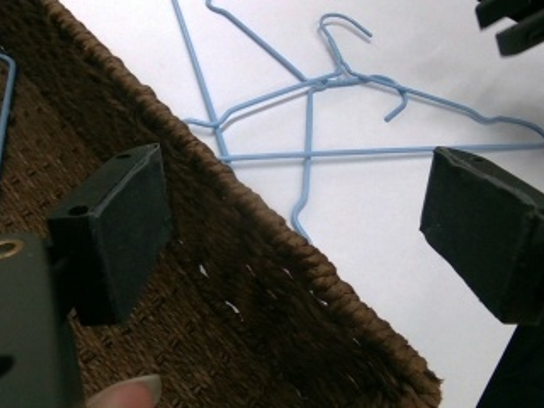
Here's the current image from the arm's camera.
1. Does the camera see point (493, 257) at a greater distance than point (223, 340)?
no
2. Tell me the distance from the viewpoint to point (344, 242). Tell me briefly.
Estimated at 268mm.
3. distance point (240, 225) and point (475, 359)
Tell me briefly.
Around 197mm.
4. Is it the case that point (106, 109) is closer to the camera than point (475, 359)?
yes
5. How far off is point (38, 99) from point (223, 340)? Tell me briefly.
232mm
